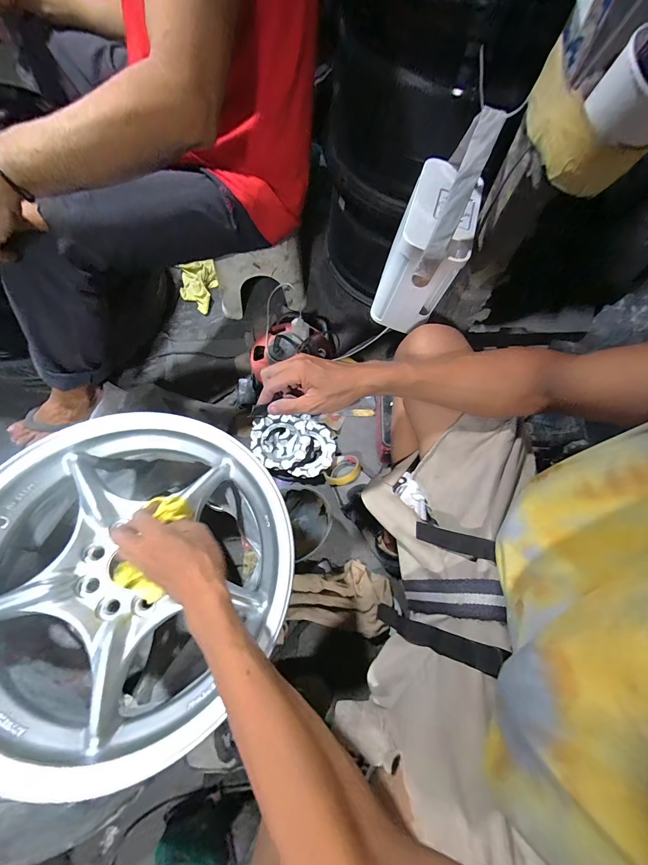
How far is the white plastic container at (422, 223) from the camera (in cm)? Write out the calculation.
Opposite edges: (484, 106), (401, 333)
Real span ≈ 37.0 cm
Span in pixels = √((484 - 401)² + (333 - 106)²) = 242 px
Focal length ≈ 320 px
Depth = focal length · real span / span in pixels = 320 · 37.0 / 242 = 48.9 cm
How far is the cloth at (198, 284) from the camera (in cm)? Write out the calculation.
Opposite edges: (203, 261), (203, 315)
Real span ≈ 15.8 cm
Span in pixels = 315 - 261 = 54 px
Depth = focal length · real span / span in pixels = 320 · 15.8 / 54 = 93.6 cm
